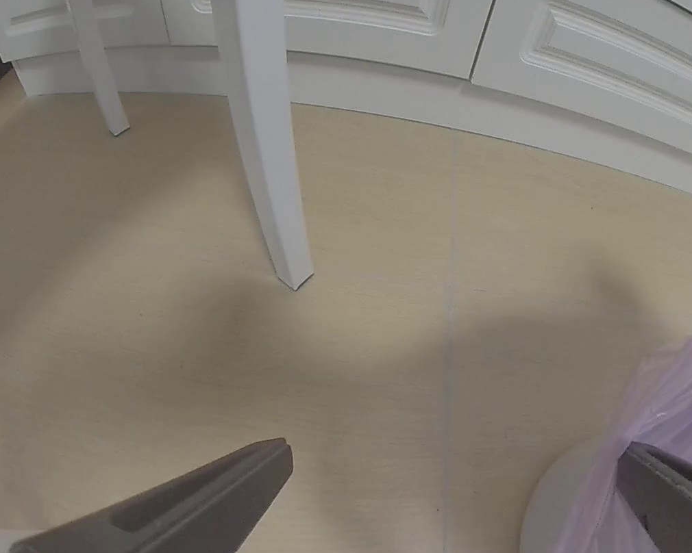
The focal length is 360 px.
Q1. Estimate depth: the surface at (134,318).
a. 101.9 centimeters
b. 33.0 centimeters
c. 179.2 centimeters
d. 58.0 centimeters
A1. b

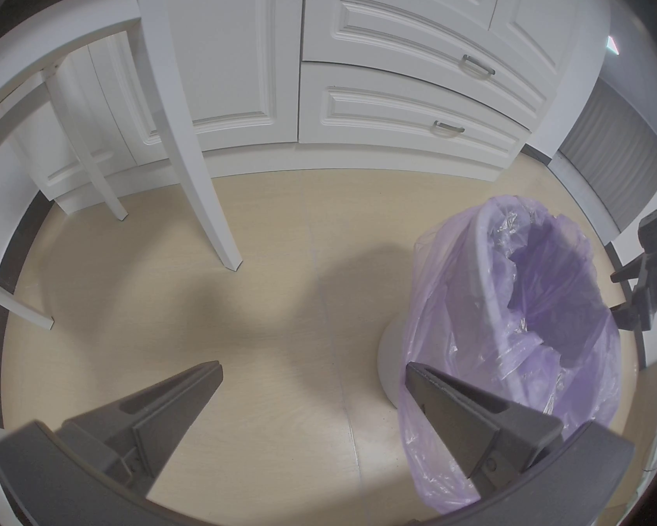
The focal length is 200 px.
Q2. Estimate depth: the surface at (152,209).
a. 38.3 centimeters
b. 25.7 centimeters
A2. a

